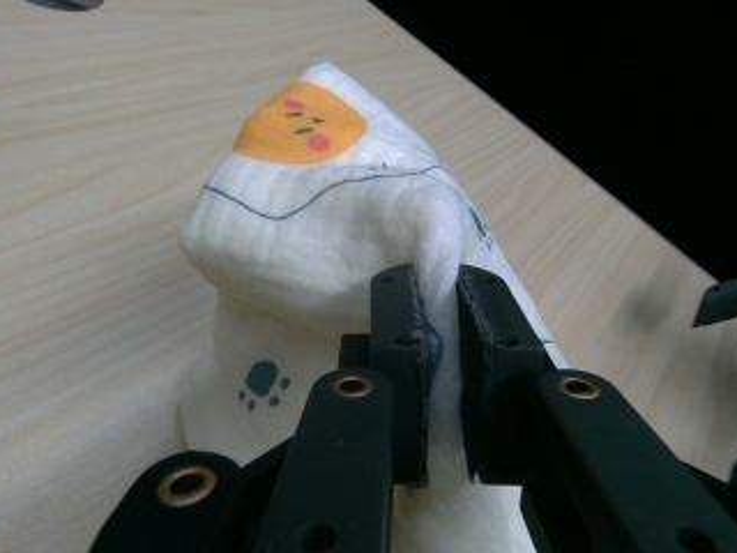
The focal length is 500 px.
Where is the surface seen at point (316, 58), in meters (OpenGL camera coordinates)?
(-0.035, 0.148, -0.339)

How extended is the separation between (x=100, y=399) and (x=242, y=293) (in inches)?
2.66

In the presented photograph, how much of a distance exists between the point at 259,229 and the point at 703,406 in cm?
26.0

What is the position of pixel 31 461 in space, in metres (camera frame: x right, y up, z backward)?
(-0.092, -0.051, -0.139)

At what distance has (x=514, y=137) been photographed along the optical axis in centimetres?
37.3

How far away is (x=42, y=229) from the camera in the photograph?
18.5 cm

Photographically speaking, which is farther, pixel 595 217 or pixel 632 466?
pixel 595 217

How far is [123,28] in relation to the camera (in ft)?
0.922

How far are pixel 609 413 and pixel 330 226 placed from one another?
0.068 meters

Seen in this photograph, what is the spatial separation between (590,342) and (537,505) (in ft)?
0.682

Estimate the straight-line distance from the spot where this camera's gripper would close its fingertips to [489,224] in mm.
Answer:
191

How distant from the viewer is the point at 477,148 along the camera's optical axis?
1.125 ft

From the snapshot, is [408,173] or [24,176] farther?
[24,176]

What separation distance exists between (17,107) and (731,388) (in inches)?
15.28

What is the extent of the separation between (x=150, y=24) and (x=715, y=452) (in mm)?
384

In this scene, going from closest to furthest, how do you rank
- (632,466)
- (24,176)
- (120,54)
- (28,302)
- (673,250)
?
(632,466), (28,302), (24,176), (120,54), (673,250)

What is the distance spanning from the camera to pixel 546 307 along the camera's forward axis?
10.30 inches

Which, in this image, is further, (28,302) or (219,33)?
(219,33)

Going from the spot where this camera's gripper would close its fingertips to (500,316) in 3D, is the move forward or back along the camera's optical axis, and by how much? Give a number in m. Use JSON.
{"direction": "back", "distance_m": 0.028}

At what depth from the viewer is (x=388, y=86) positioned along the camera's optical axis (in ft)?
1.153

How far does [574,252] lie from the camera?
0.305 m

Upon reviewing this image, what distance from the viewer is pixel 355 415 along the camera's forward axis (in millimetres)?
65

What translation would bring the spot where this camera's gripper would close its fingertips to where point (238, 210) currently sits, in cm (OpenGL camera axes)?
(-4.5, 2.2, -0.5)

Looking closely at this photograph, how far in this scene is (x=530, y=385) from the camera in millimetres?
75

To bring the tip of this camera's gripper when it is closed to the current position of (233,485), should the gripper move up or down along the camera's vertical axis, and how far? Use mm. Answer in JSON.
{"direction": "down", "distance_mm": 17}

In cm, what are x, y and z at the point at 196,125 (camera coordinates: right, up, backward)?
(-8.5, 7.5, -25.2)

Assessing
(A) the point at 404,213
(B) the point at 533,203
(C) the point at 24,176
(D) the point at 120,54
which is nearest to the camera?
(A) the point at 404,213
